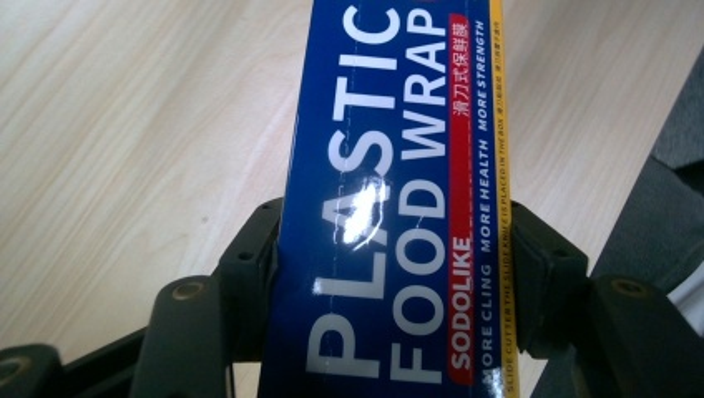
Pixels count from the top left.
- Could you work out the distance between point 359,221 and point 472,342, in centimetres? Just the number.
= 3.7
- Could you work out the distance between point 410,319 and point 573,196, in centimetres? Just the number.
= 21.9
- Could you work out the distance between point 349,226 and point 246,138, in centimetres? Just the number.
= 15.7
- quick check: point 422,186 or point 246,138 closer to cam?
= point 422,186
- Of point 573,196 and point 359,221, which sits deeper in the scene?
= point 573,196
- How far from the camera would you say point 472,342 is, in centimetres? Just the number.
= 7.9
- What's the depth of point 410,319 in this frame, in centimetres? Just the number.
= 8.0
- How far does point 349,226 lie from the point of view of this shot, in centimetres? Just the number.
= 8.6
